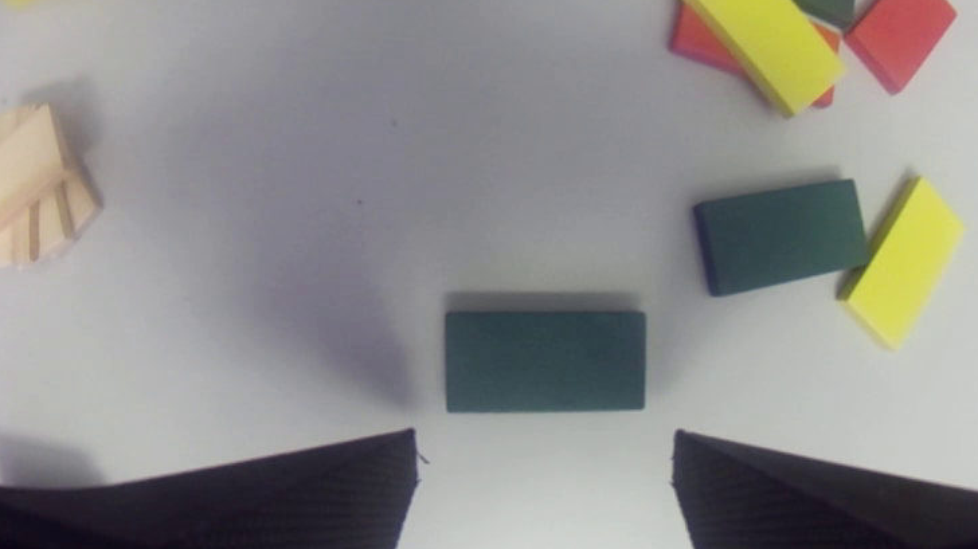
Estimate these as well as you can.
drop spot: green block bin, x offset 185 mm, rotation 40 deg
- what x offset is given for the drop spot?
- the x offset for the drop spot is 185 mm.
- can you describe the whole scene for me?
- a light surface is seen from above with flat rectangular blocks in dark green, yellow and red scattered on it, plus a little pile of plain wood-coloured ones at the left edge. two dark, ridged gripper fingers reach in from the bottom corners, with a dark green block just beyond them.
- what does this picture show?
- it shows a gripper's view of coloured rectangular blocks lying on a pale surface.
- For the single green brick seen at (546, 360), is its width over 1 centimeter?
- yes
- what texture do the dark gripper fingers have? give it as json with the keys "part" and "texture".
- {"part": "gripper fingers", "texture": "ridged"}
